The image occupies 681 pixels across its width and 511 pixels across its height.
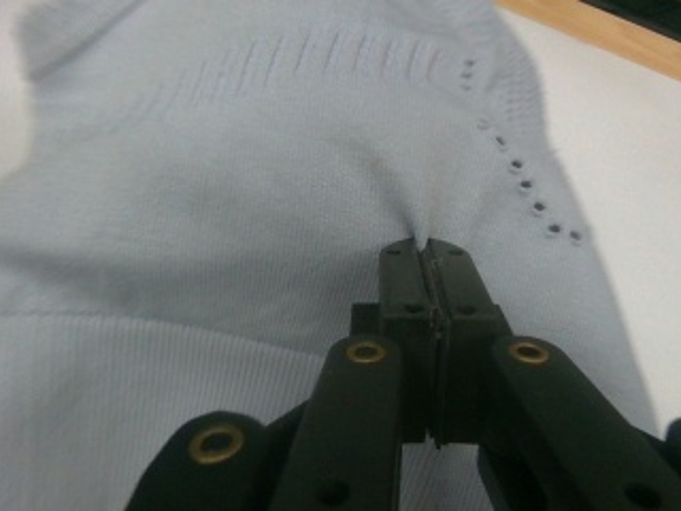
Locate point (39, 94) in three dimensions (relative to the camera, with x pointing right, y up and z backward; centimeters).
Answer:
(-13.7, 7.3, -22.0)

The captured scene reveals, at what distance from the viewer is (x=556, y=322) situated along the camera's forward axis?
0.567 feet

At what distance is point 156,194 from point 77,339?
2.38 inches

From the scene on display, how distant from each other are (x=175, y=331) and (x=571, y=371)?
13.6 centimetres

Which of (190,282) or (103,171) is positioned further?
(103,171)

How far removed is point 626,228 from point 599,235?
0.018 metres

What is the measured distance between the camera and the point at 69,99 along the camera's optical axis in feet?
0.721

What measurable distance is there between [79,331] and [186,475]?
0.125 m

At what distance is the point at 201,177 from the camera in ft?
0.616

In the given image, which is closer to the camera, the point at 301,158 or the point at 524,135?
the point at 301,158

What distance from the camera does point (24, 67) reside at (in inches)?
8.94

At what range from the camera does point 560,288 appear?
181 millimetres

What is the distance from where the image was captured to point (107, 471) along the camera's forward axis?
13.1cm

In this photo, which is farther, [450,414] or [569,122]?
[569,122]

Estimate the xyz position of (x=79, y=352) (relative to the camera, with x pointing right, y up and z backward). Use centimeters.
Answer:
(-8.2, -3.1, -15.2)

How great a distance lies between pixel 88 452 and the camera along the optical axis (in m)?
0.133

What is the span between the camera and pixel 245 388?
0.508 feet

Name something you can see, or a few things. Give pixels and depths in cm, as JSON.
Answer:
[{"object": "grey garment", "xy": [243, 213], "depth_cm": 18.0}]
